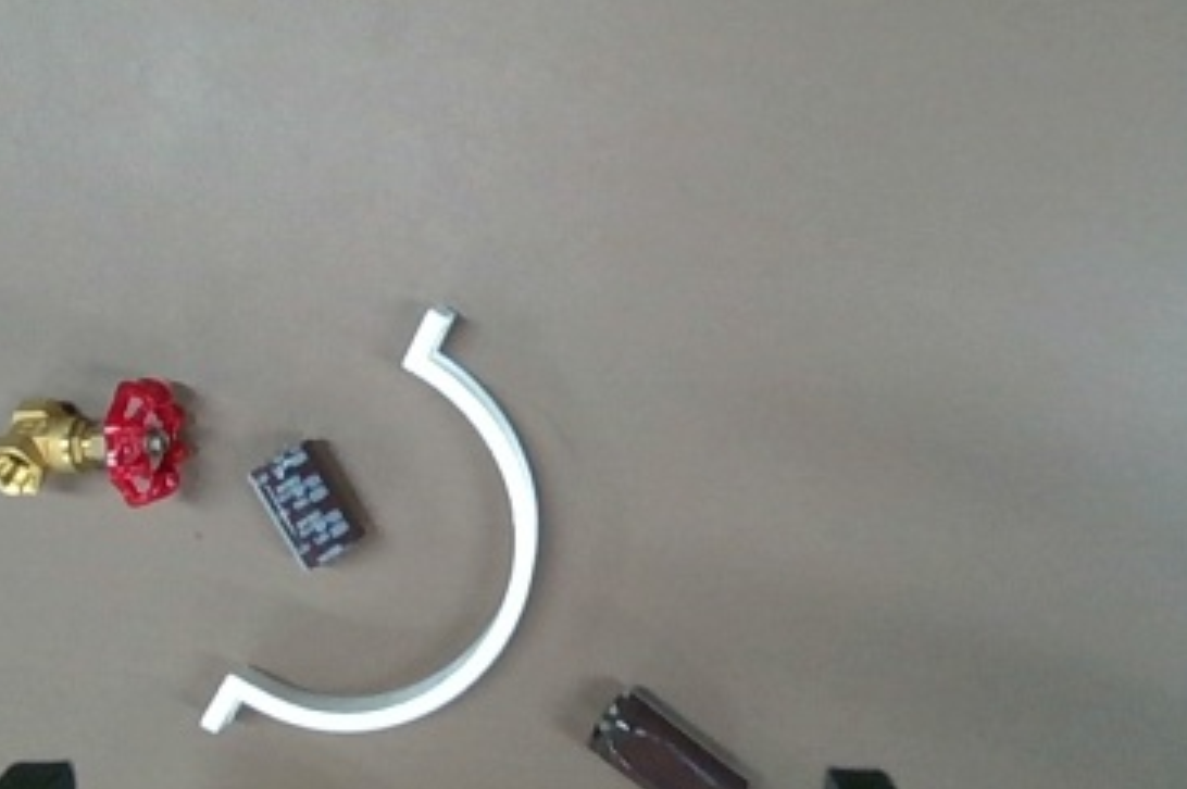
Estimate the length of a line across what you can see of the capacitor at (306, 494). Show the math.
Real size ≈ 4.8 cm
Opposite edges: (282, 451), (341, 556)
Size in the image = √((341 − 282)² + (556 − 451)²) = 120 px
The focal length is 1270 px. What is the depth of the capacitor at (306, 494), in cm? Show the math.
Distance = focal length × real size / size in the image = 1270 × 4.8 / 120 = 50.8 cm
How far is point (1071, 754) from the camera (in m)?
0.52
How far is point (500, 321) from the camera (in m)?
0.52
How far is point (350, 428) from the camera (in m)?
0.53
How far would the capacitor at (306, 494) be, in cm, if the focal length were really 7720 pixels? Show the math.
Distance = focal length × real size / size in the image = 7720 × 4.8 / 120 = 308.8 cm
